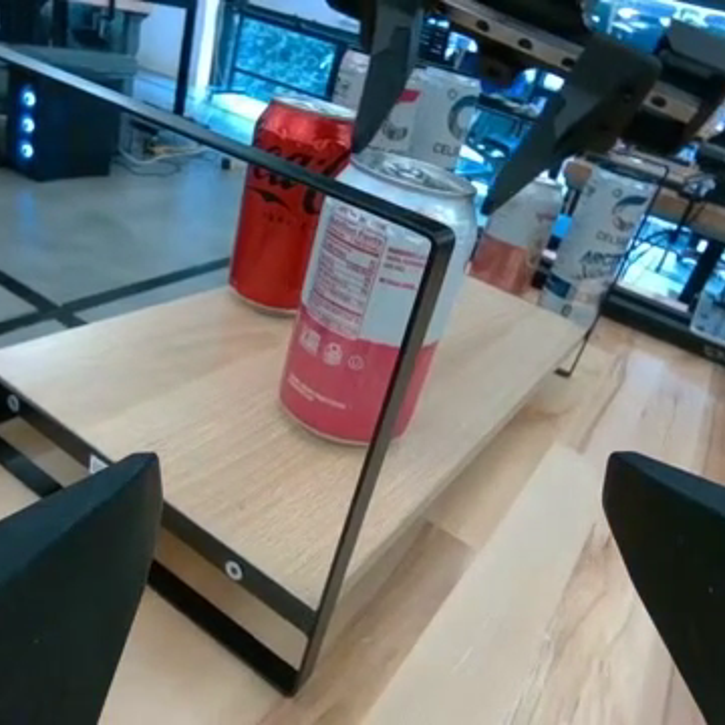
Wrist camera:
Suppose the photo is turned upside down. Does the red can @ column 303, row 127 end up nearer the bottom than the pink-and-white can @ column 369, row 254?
Yes
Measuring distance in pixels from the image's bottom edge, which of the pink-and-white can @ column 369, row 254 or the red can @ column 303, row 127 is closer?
The pink-and-white can
